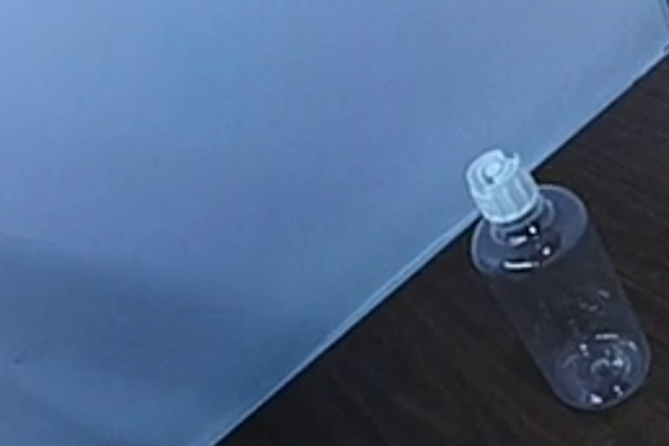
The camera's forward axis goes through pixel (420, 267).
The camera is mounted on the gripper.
Q: What translation vector, in millimetres, points from the camera to the plain bottle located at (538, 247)? Axes: x right, y down, z forward.
A: [63, -10, 466]
